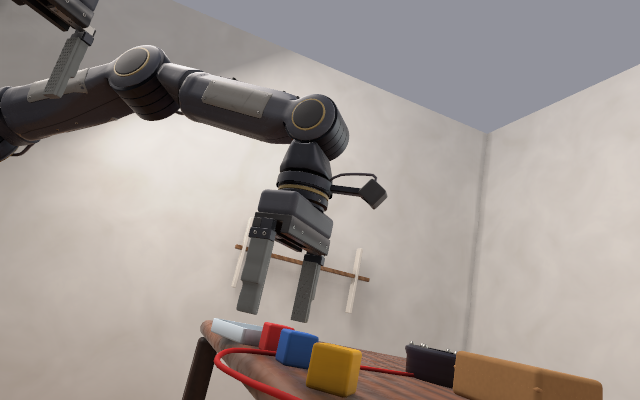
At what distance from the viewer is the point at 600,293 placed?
2144mm

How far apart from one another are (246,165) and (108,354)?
51.06 inches

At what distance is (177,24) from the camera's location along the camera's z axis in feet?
8.492

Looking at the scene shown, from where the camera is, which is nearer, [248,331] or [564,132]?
[248,331]

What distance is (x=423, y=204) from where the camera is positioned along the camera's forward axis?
301.8 cm

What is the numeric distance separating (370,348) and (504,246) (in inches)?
46.69

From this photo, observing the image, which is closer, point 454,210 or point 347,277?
point 347,277

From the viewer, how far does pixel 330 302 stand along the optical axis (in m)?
2.610

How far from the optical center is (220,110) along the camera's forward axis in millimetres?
541

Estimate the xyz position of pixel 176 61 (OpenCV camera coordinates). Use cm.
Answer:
(-90.3, -87.1, 254.1)

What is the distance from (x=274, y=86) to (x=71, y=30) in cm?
122.4

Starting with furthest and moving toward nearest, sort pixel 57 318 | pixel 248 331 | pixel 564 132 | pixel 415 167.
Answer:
pixel 415 167 → pixel 564 132 → pixel 57 318 → pixel 248 331

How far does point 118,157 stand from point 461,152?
2480 millimetres

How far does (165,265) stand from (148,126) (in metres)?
0.830

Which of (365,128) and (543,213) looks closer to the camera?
(543,213)

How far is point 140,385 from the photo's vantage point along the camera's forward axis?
2140 millimetres

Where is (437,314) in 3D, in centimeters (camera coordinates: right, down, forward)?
(83.9, 81.7, 288.3)

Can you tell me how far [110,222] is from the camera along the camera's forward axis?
2.234m

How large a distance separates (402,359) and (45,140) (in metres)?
2.137

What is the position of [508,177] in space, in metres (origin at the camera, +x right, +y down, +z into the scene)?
(1.407, -0.168, 3.014)

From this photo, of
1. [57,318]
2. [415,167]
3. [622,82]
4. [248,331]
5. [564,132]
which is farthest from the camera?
[415,167]

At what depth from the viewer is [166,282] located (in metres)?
2.280

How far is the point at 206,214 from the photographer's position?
2.431 meters
